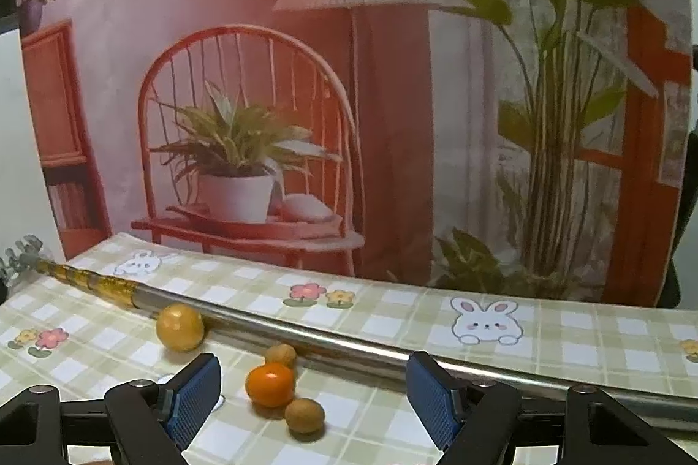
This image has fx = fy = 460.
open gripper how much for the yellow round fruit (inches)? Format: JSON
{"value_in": 1.9}
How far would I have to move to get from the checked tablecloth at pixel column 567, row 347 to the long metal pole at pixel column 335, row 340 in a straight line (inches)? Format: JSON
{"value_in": 8.9}
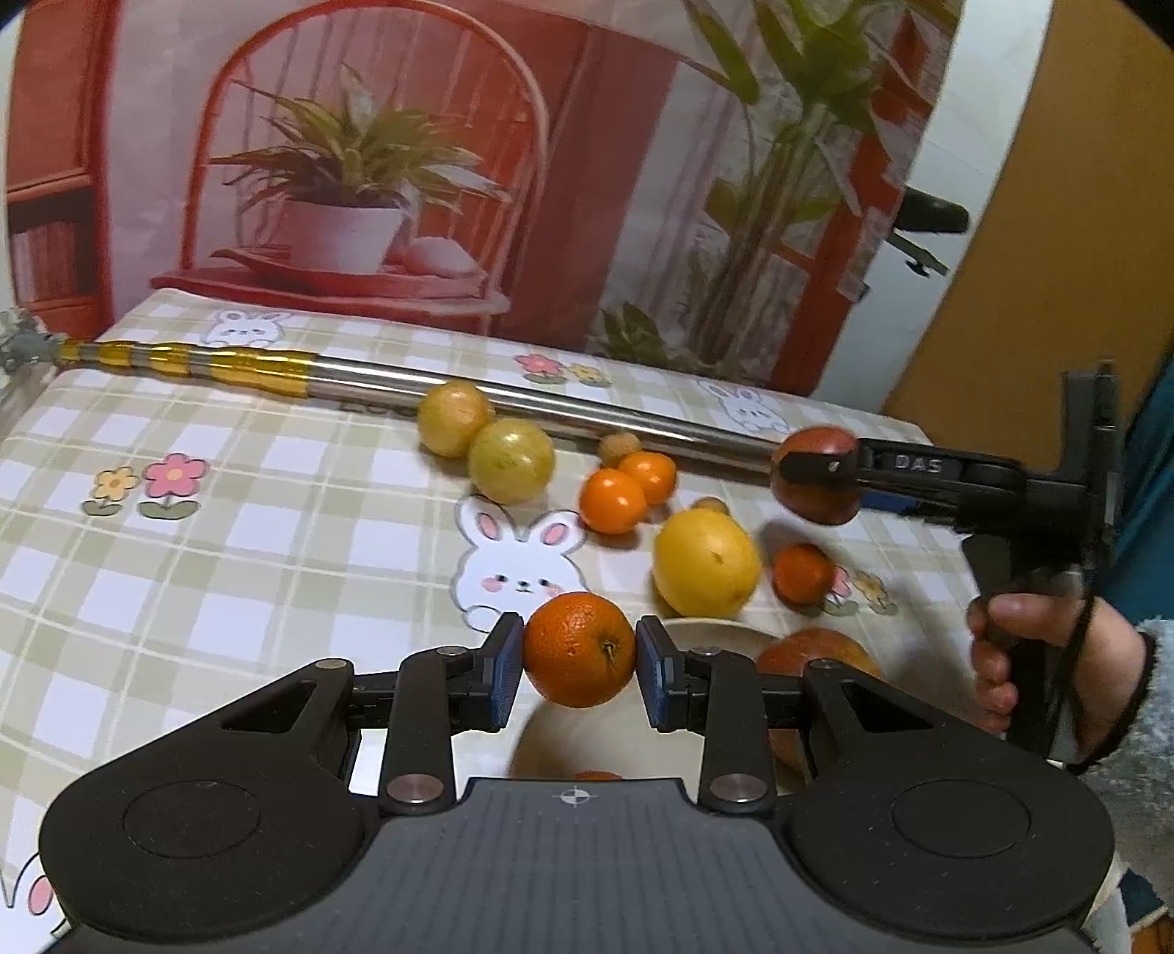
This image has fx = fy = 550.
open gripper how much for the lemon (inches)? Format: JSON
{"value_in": 2.1}
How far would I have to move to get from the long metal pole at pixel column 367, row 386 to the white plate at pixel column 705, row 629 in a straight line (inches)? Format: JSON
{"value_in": 9.6}
